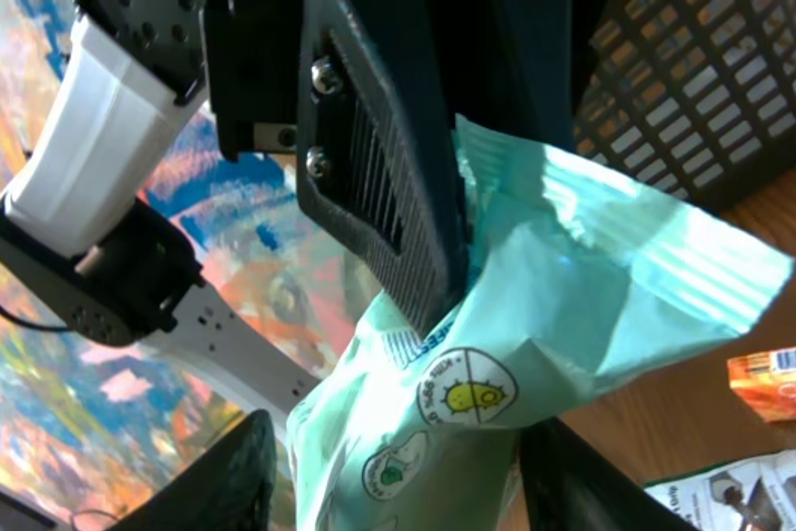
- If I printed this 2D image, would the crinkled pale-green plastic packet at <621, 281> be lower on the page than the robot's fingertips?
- No.
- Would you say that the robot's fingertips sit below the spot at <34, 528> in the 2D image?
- No.
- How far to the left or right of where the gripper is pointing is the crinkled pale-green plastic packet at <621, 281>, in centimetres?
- Right: 2.8 cm.
